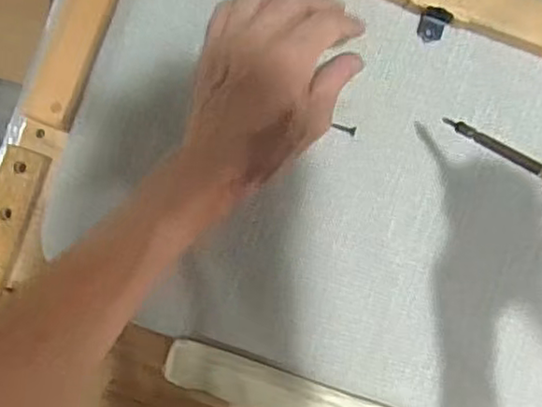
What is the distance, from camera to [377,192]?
1.480 ft

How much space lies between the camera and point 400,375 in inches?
17.76

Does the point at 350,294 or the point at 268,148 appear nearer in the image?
the point at 268,148

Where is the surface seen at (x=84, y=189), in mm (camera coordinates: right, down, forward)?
(-135, -10, 446)

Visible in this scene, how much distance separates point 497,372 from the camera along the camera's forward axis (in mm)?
460

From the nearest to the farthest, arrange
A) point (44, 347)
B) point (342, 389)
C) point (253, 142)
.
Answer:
point (44, 347)
point (253, 142)
point (342, 389)

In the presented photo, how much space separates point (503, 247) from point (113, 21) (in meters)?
0.33

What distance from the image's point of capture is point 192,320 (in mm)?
442

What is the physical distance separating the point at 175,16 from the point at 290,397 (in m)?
0.28

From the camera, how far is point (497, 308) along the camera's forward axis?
0.46 metres

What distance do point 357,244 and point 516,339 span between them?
0.439 feet

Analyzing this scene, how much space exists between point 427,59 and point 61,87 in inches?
10.39

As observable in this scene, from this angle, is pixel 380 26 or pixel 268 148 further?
pixel 380 26

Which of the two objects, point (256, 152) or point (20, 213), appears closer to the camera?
point (256, 152)

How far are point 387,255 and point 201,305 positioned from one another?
0.14 meters

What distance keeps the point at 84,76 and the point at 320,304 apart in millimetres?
238

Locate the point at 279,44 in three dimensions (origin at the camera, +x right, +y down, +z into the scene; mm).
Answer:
(5, -90, 355)

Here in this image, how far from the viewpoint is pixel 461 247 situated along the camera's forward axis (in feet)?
1.52

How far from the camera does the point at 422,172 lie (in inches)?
17.84

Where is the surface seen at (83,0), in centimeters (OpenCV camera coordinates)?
(-13.3, -14.4, 43.6)

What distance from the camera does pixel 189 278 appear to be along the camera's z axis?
443 millimetres

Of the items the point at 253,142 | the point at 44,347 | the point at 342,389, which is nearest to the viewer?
the point at 44,347

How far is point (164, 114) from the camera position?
0.44 metres
